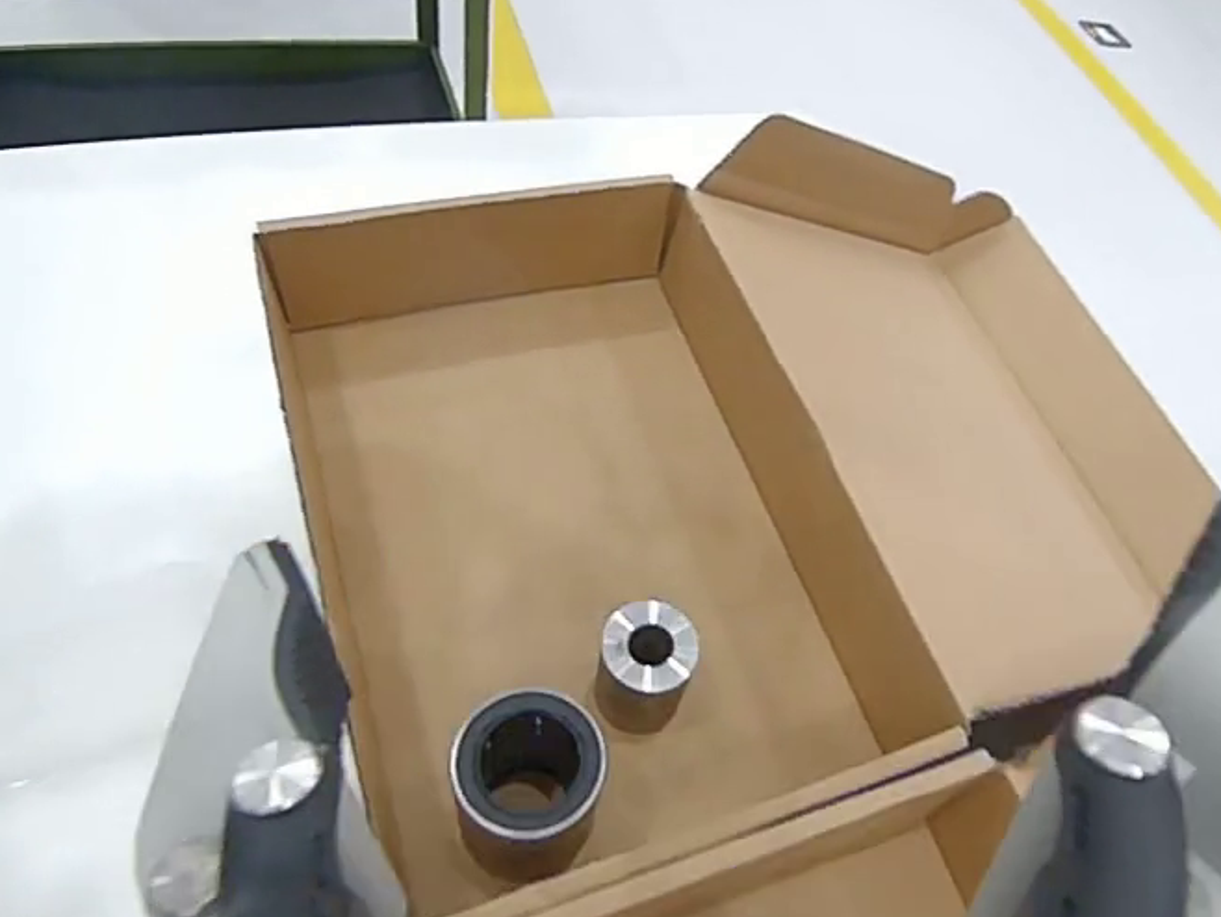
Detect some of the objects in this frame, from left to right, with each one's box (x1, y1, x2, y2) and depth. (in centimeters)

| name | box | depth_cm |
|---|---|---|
| silver metal cylinder | [449, 689, 607, 882] | 32.3 |
| silver metal cylinder | [594, 598, 700, 731] | 34.9 |

